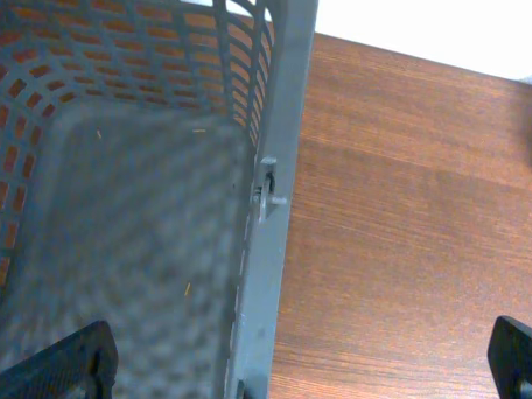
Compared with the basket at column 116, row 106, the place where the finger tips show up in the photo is lower.
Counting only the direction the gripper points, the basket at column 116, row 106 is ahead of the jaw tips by 376mm.
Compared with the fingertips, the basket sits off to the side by 223mm to the left.
